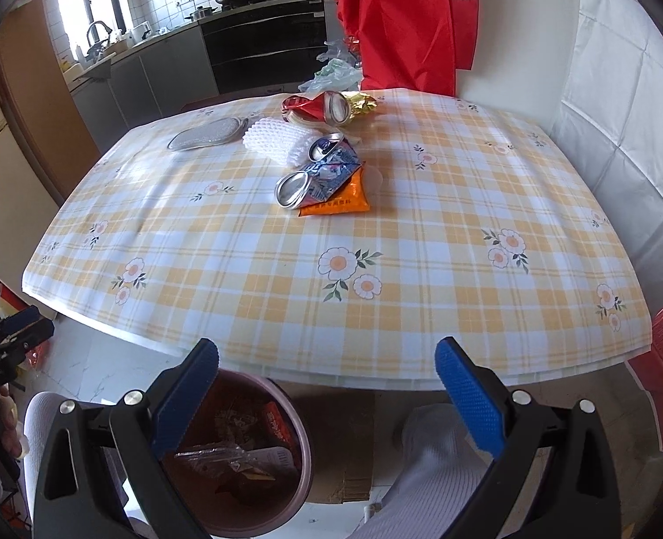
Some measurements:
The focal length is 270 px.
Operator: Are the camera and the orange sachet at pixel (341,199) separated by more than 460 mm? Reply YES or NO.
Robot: NO.
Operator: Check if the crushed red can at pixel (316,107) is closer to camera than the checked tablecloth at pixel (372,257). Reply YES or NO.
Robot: NO.
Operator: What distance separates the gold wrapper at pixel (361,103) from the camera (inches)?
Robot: 16.9 in.
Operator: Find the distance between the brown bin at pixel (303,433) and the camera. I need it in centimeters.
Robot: 27.4 cm.
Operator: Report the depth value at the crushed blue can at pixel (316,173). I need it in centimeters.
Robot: 30.5 cm.
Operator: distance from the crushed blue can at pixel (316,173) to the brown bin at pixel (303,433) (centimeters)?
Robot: 30.6 cm.
